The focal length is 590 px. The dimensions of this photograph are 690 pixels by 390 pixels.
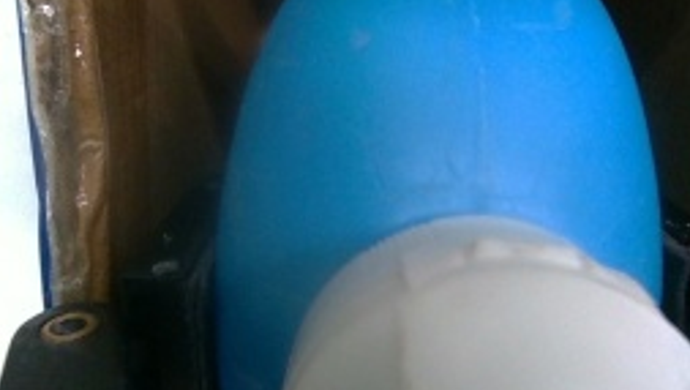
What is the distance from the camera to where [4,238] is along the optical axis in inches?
9.61

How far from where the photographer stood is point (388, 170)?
0.069 meters

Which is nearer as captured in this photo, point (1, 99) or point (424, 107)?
point (424, 107)

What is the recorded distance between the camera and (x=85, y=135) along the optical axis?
0.072m

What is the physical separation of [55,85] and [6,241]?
209 mm

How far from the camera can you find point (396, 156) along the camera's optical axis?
69mm

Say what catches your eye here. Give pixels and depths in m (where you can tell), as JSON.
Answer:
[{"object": "blue bottle", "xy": [440, 132], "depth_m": 0.069}, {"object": "white ridged cap", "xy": [503, 377]}]

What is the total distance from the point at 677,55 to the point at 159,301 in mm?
101

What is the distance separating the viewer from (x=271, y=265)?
74 mm

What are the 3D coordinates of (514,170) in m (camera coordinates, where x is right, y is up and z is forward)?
(0.020, 0.003, 0.070)

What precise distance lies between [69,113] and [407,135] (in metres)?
0.040

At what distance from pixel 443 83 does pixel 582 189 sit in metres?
0.022

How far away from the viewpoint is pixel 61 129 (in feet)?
0.228

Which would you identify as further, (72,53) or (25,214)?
(25,214)

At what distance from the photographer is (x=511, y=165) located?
6.9 cm

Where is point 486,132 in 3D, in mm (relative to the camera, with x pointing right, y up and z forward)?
(17, 7, 69)

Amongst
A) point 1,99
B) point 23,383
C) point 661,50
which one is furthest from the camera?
point 1,99

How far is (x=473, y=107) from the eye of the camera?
0.226 ft
